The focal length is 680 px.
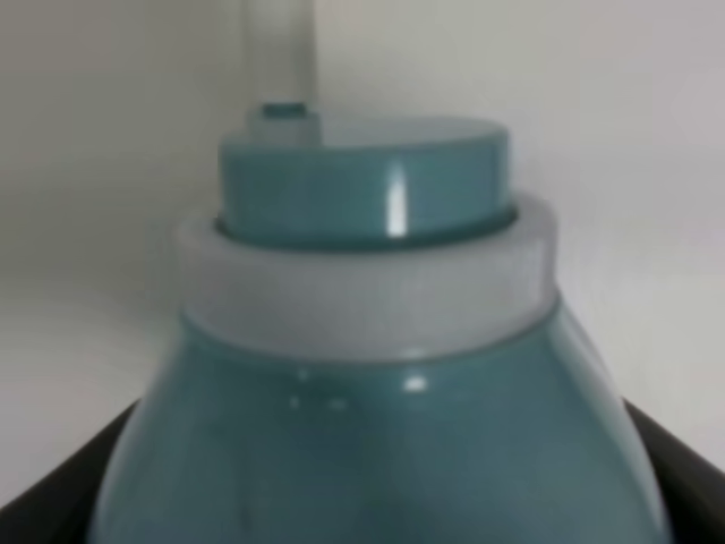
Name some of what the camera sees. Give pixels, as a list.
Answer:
- teal pencil sharpener (374, 455)

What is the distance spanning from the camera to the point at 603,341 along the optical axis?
187 mm

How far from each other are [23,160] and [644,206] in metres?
0.160

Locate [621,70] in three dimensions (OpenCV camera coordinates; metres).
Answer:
(0.065, -0.051, 0.171)

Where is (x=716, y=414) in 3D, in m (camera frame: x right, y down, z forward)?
(0.099, 0.038, 0.191)

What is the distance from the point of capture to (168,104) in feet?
0.566

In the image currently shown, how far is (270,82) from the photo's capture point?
0.563 feet

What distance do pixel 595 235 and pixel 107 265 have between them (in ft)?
0.423

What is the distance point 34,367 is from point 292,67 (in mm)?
107

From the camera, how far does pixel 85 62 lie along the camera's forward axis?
0.559 ft

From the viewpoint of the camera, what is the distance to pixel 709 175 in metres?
0.177

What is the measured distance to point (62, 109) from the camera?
173 mm

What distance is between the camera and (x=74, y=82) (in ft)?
0.562

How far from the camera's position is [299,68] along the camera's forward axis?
17.1cm
